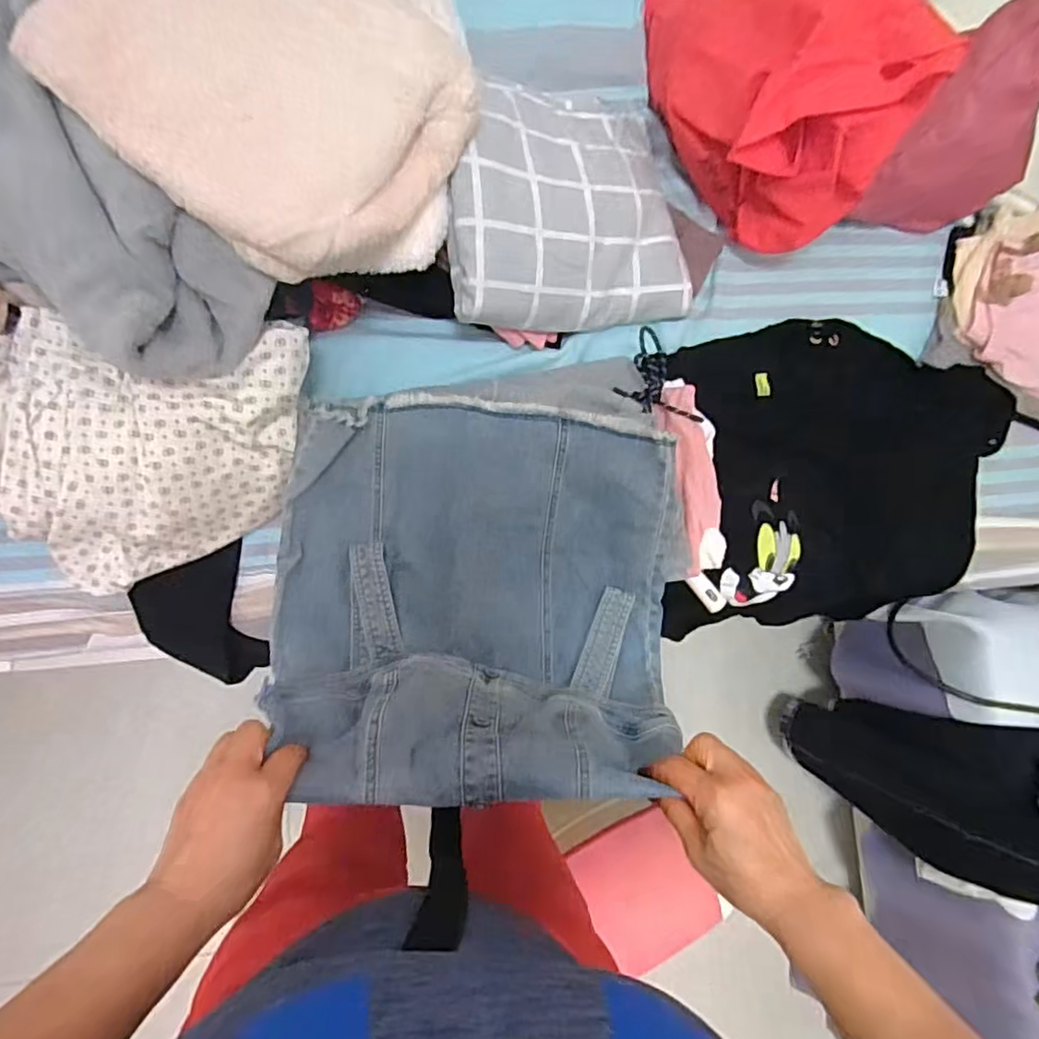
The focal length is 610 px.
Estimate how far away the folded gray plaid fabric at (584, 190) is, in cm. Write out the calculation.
Edge pixels: (568, 97), (568, 333)
Physical size ~ 27.3 cm
Apparent size = 333 - 97 = 236 px
Depth = focal length * physical size / apparent size = 610 * 27.3 / 236 = 70.6 cm
